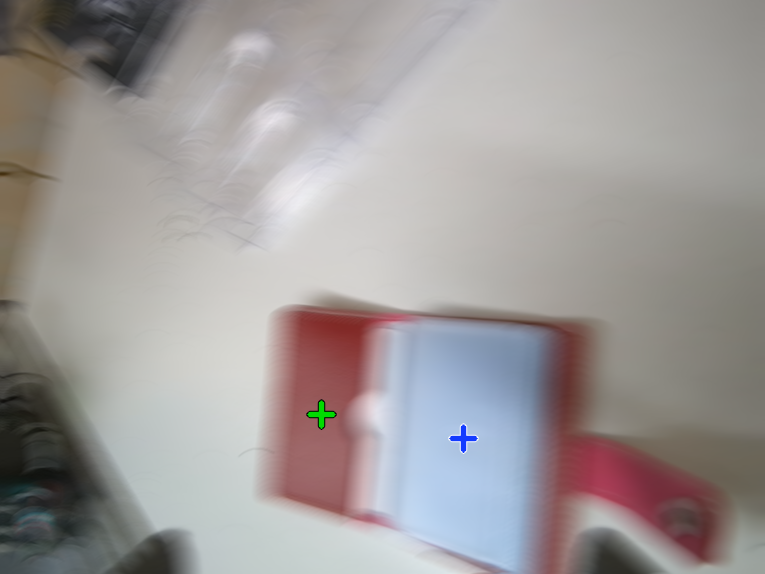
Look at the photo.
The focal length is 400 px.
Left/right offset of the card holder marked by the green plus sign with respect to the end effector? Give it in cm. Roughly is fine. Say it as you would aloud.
Left three centimetres.

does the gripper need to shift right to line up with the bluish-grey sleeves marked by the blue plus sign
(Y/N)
Y.

